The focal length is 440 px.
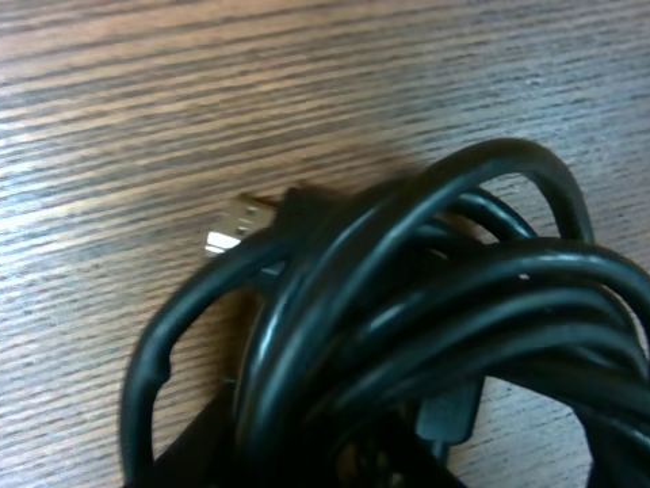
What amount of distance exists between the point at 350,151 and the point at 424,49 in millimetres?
27

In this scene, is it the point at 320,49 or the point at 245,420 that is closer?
the point at 245,420

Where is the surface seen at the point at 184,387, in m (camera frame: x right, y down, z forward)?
(-0.031, 0.032, 0.097)

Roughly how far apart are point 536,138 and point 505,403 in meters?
0.07

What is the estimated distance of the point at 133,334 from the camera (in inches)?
3.60

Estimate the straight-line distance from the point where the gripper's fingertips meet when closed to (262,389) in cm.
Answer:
3.7

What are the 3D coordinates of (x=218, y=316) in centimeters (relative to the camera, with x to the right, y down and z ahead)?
(-2.3, 1.6, 9.4)

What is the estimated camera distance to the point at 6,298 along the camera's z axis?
8.4 centimetres

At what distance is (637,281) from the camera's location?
0.07 metres

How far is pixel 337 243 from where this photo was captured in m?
0.06

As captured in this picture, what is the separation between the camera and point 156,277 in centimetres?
9.0

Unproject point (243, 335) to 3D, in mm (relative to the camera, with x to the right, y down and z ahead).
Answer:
(-18, 20, 96)

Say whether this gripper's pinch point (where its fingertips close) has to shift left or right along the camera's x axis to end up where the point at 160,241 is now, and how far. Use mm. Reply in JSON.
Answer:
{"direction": "left", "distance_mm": 29}

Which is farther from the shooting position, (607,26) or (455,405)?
(607,26)

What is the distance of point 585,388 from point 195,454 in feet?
0.19

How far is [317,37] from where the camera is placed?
8.8cm

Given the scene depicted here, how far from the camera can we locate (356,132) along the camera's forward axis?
0.09 meters

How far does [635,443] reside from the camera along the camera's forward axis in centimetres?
7.2

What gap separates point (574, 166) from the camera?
4.31 inches

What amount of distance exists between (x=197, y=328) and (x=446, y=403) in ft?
0.17

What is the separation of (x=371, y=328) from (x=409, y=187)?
0.068 feet

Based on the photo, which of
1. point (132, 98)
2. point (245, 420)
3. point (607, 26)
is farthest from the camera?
point (607, 26)

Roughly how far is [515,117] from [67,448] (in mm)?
125

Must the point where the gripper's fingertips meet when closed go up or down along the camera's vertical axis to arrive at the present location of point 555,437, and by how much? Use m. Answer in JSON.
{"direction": "down", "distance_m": 0.022}

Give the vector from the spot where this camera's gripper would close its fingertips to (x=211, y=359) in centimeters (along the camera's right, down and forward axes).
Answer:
(-2.0, -0.8, 0.1)

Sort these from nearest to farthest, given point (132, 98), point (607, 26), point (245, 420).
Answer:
point (245, 420) → point (132, 98) → point (607, 26)
